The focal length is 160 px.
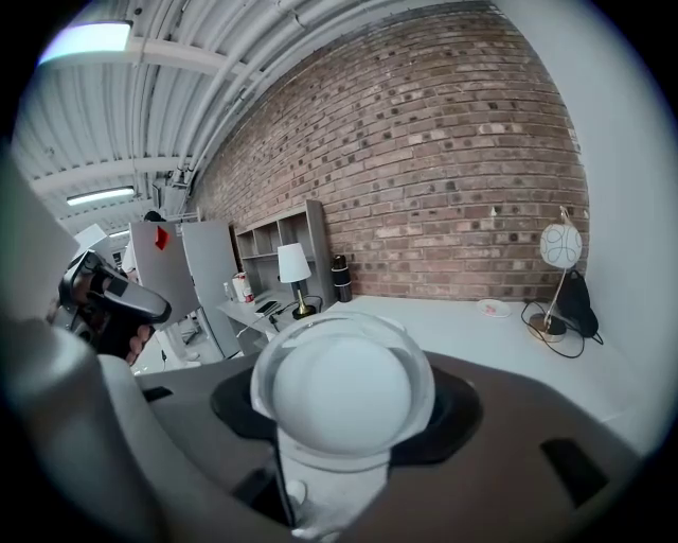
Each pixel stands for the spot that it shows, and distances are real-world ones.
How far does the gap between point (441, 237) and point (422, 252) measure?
110mm

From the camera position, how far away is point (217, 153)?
151.4 centimetres

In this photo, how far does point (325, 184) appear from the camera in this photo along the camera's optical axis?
2.783 feet

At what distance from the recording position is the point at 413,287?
744 millimetres

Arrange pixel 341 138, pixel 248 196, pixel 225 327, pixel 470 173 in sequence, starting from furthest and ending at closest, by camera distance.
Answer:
pixel 225 327 → pixel 248 196 → pixel 341 138 → pixel 470 173

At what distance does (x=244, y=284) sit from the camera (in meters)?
1.032

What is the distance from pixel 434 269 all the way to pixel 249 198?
155.9cm

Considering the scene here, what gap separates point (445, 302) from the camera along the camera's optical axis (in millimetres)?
654

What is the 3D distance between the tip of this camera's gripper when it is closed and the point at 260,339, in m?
1.543

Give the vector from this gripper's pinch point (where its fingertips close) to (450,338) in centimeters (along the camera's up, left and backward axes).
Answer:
(-17.6, -36.8, -33.6)

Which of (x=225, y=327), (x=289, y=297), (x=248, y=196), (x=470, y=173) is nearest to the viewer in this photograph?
(x=470, y=173)

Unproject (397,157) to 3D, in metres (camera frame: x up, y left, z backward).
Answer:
(0.506, -0.257, -0.616)

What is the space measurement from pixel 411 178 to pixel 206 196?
2907 millimetres

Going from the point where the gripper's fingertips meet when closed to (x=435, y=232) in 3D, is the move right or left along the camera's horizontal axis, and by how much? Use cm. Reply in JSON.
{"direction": "right", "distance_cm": 42.0}

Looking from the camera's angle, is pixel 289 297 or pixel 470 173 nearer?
pixel 470 173

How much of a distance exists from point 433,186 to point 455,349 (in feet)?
2.047

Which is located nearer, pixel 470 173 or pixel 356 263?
pixel 470 173

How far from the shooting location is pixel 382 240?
2.515ft

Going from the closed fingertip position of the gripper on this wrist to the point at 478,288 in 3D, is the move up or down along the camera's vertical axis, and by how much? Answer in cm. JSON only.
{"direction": "down", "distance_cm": 3.4}

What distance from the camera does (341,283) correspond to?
82.0 centimetres

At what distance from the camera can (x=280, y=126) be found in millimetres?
903

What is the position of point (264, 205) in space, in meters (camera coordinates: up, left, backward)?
(0.527, 0.628, -1.192)

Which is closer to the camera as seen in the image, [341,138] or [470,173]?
[470,173]

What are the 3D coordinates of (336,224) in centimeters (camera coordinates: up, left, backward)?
(25.4, 2.5, -88.3)

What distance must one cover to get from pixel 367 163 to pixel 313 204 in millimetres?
351

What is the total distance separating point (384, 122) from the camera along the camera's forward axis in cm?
59.0

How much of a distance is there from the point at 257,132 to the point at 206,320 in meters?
1.831
